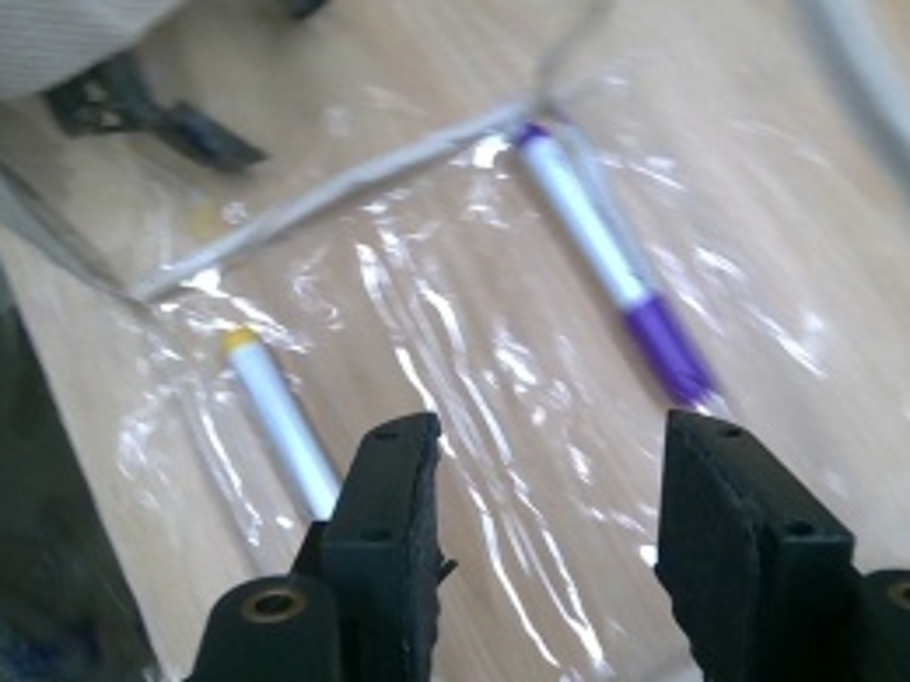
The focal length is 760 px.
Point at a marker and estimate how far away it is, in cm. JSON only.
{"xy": [670, 351], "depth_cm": 30.2}
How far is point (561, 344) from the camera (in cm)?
31.5
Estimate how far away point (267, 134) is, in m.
0.33
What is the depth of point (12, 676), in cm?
31.7
